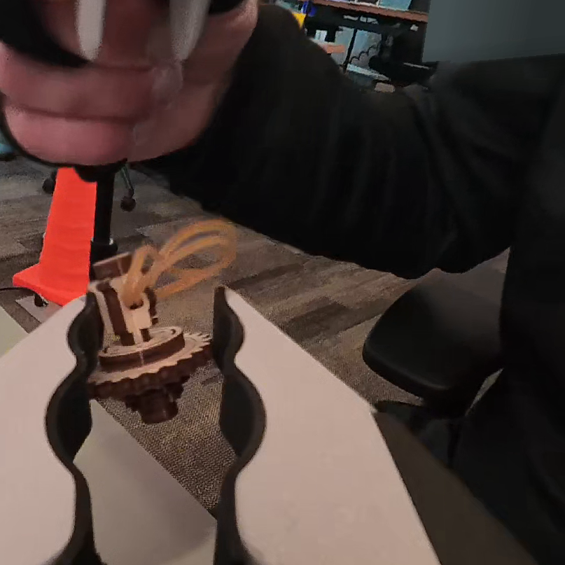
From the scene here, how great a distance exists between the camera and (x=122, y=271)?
0.121 metres

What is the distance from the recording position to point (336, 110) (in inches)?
12.56

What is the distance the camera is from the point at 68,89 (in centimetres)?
16.8

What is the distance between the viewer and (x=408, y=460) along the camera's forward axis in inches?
3.45

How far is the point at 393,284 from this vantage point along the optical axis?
247.5 centimetres

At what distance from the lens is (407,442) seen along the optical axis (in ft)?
0.298

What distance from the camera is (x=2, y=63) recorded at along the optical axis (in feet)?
0.523

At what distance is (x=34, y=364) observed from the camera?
9.6 centimetres

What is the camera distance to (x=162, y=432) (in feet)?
4.377
